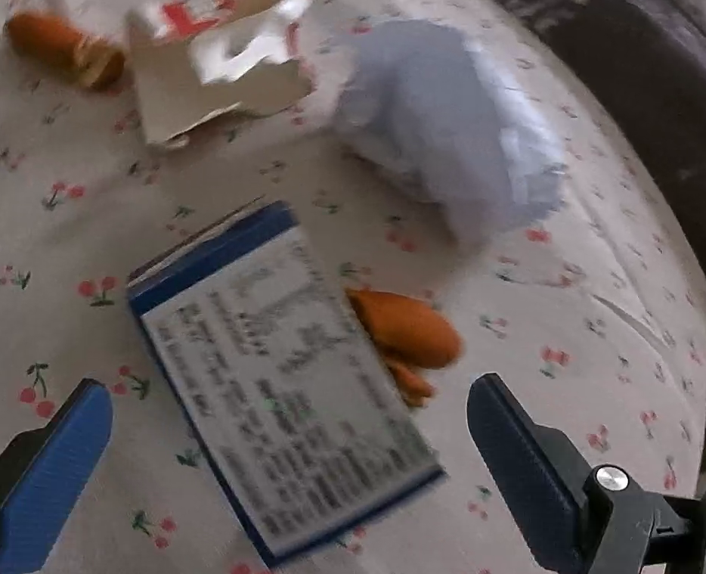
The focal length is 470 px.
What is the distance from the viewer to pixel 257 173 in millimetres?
184

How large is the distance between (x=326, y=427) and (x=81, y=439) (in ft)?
0.207

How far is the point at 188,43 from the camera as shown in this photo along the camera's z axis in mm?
147

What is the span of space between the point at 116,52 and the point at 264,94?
0.244 feet

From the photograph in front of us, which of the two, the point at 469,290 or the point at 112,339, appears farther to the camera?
the point at 469,290

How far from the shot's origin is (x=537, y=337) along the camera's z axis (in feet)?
0.641

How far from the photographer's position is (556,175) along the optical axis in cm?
16.8

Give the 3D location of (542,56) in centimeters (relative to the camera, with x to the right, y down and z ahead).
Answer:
(15.8, -17.9, 31.9)

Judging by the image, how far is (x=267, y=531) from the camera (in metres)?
0.115

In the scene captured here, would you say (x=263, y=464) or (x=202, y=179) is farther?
(x=202, y=179)

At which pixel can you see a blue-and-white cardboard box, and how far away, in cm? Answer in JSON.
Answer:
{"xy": [277, 400], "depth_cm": 12.3}

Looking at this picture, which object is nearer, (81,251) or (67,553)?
(67,553)

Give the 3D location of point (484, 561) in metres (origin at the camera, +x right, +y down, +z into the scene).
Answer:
(0.051, 0.101, 0.146)

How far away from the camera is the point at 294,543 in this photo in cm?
11.4

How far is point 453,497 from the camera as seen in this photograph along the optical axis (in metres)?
0.154

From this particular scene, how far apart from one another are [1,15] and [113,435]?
24.0 centimetres

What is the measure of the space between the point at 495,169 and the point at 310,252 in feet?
0.217

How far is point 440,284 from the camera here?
0.628ft
